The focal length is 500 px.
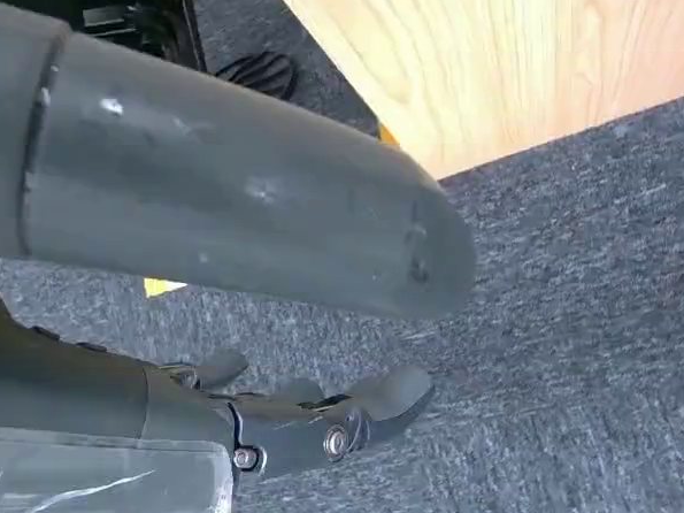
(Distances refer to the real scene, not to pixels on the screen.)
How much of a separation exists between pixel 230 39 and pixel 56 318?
614 mm

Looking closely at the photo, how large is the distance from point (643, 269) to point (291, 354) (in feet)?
1.520

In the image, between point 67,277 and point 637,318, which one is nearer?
point 637,318

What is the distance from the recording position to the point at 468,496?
2.100 feet

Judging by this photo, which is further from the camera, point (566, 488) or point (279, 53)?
point (279, 53)

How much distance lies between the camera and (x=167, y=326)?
823 millimetres

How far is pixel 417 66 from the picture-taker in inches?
15.86

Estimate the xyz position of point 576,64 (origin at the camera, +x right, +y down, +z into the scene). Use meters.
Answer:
(0.211, -0.174, 0.468)

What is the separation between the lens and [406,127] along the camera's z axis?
50.5cm

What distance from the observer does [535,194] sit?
2.122ft

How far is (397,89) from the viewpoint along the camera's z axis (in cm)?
43.1

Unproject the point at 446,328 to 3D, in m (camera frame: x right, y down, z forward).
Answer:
(0.135, 0.094, 0.666)

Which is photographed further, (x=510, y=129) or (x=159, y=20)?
(x=510, y=129)

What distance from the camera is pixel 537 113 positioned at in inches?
21.78

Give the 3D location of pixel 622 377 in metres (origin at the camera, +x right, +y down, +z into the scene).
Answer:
(0.320, 0.140, 0.596)

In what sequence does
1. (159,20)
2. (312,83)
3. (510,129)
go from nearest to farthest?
1. (159,20)
2. (510,129)
3. (312,83)

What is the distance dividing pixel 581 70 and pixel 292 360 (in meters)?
0.511

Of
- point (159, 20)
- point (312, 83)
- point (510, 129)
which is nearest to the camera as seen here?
point (159, 20)

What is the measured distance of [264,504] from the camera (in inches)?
28.74

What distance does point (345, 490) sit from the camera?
0.693 metres

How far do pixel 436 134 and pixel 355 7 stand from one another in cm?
23.9

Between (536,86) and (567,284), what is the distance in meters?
0.252

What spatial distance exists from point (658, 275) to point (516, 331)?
0.543 ft
